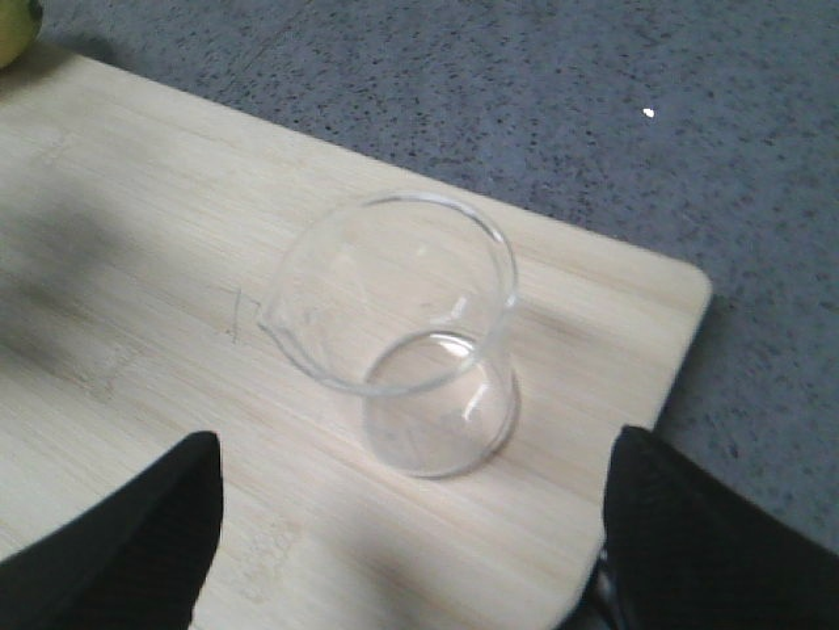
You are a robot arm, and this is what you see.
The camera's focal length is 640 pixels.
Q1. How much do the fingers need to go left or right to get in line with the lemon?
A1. Left by 168 mm

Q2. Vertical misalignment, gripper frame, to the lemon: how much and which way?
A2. Up by 82 mm

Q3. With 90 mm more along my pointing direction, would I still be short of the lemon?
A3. Yes

